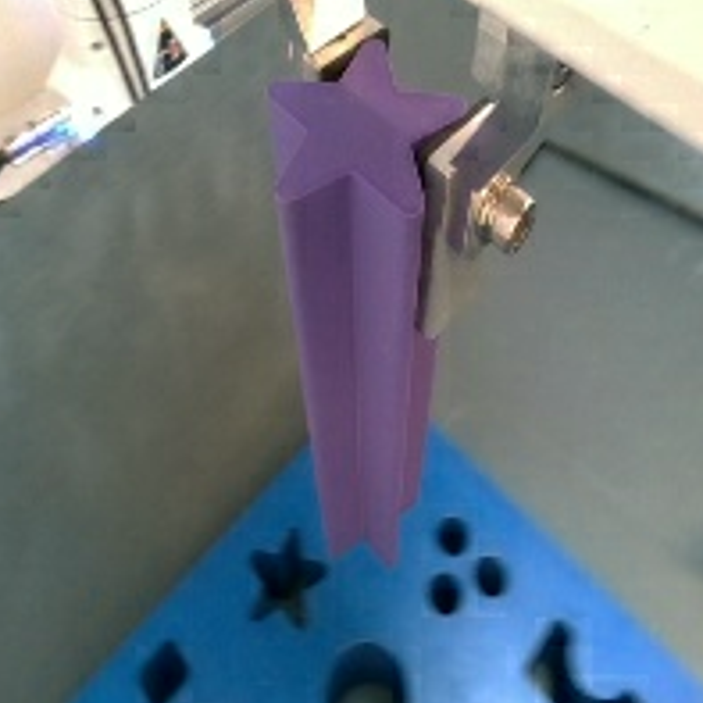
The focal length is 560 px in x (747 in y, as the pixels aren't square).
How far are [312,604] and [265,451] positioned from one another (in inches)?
4.13

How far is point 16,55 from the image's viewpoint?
2.426 ft

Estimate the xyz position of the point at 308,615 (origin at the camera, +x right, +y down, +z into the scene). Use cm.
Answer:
(-2.3, 10.6, 29.7)

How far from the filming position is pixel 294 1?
11.9cm

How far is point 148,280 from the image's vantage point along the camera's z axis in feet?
1.130

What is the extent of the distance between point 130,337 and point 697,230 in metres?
0.487

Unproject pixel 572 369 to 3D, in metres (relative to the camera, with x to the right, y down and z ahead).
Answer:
(0.172, 0.011, 0.434)

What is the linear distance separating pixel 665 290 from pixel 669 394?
0.088 meters

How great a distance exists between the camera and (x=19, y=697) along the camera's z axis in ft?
0.956

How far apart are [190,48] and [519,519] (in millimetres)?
410

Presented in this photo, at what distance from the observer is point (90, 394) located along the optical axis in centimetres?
32.2

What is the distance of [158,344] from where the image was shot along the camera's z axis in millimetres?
346

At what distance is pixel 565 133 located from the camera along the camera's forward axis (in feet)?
1.911

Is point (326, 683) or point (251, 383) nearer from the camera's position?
point (326, 683)

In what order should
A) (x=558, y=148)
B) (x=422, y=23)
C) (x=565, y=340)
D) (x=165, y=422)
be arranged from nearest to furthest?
(x=165, y=422) < (x=565, y=340) < (x=422, y=23) < (x=558, y=148)

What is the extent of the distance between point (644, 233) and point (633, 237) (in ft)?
0.035

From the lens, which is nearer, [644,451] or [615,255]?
[644,451]

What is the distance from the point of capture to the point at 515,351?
0.446 meters

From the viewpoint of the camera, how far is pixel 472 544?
31.2 centimetres

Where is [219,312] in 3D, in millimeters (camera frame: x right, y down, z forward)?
(-87, -19, 369)

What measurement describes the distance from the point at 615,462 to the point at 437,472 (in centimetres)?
14.5

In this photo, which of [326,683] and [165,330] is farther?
[165,330]

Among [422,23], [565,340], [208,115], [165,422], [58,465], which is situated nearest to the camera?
[58,465]
